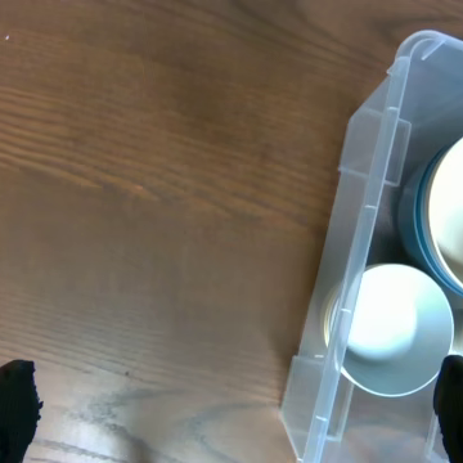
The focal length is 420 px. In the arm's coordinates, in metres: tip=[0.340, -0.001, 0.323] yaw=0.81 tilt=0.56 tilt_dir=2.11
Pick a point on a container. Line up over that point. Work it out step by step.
Container: pixel (454, 88)
Where the gripper would land: (170, 291)
Error right in the picture ≈ 0.256 m
Error up in the picture ≈ 0.194 m
Picture right, in the arm's axes = (cos(yaw), sin(yaw)) = (cos(0.81), sin(0.81)) = (0.689, 0.724)
Picture up, in the arm's axes = (-sin(yaw), cos(yaw)) = (-0.724, 0.689)
Move = error right * picture right + error up * picture up = 0.256 * (0.689, 0.724) + 0.194 * (-0.724, 0.689) = (0.036, 0.319) m
New position = tip + move = (0.340, -0.001) + (0.036, 0.319) = (0.376, 0.318) m
Length of the move = sqrt(0.036^2 + 0.319^2) = 0.321 m
Lined up already (within 0.02 m)? 0.321 >= 0.02, so no
